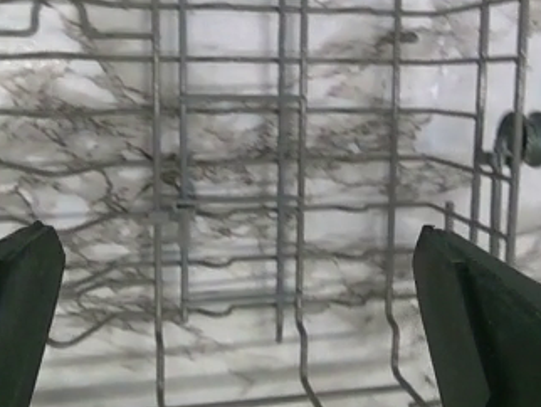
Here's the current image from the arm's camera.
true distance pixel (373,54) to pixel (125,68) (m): 0.148
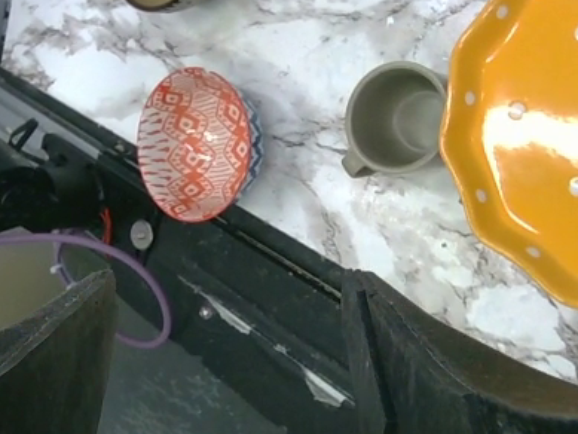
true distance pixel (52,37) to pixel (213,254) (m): 0.321
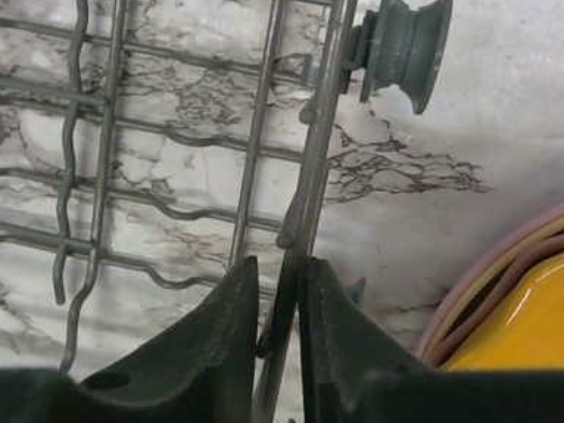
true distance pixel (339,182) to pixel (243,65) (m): 0.057
